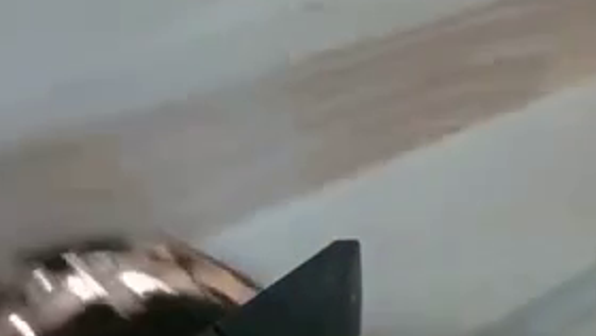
How far back from the lens is the spot at pixel <452, 292>?

15.9cm

How far back from the lens is the spot at pixel <552, 139>?

16.8cm

How far back from the lens is the spot at pixel <584, 205>?

16.5cm

How far back from the lens is the spot at pixel <103, 207>?

15.7cm

How far back from the lens is the spot at pixel <509, 9>?

17.5cm

How far back from the lens is the spot at pixel <460, 143>?

16.6cm

For the log: distance between the spot at pixel <552, 139> and the spot at pixel <103, 207>?

10.7cm

